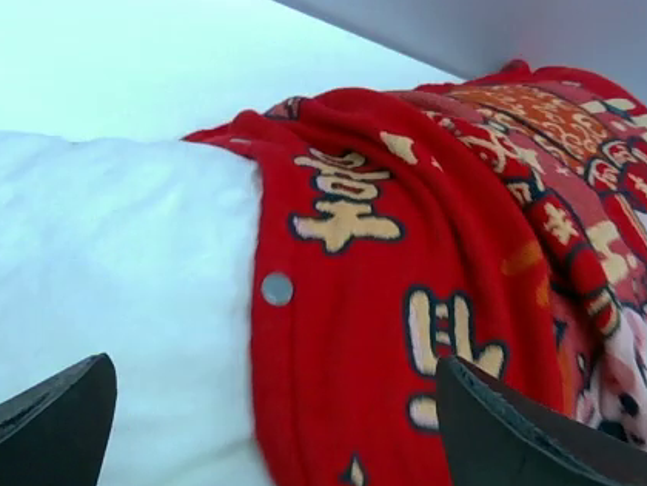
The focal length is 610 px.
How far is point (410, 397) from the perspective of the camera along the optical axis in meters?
0.265

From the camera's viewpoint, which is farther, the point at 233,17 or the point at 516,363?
the point at 233,17

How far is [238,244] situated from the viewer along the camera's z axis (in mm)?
283

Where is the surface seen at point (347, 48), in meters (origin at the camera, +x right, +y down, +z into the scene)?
(0.023, -0.191, 0.619)

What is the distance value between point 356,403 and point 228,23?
0.407 m

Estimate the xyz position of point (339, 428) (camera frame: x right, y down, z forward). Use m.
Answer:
(0.007, 0.077, 0.248)

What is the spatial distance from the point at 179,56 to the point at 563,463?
494 mm

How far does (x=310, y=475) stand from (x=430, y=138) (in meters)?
0.185

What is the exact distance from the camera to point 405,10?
60.9 centimetres

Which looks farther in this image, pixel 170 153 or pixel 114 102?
pixel 114 102

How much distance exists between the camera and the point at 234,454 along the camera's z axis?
25.6 cm

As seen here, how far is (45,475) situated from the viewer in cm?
10.2

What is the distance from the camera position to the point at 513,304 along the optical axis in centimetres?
29.6

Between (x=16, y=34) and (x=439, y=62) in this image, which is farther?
(x=439, y=62)

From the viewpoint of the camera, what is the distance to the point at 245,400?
261 mm

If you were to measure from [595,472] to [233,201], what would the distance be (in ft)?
0.777

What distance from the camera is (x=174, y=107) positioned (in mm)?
494

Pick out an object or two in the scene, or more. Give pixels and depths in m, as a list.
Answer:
- metal snap stud (278, 289): 0.268 m
